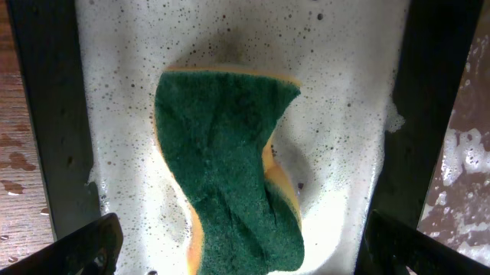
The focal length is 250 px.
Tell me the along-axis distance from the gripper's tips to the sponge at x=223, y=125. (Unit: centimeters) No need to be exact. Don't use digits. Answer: Four centimetres.
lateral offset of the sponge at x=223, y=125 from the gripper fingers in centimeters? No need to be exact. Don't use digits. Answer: One centimetre to the left.
